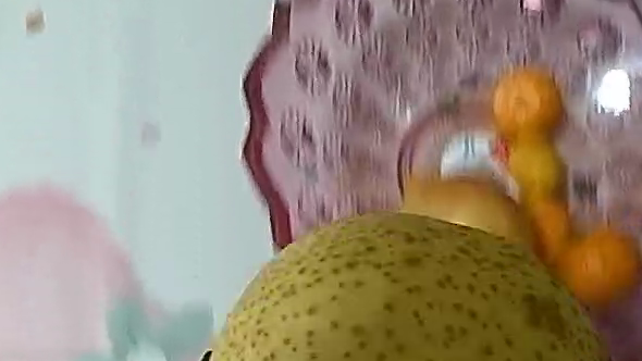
the small orange near (x=523, y=101) grip opening (cm): 4.3
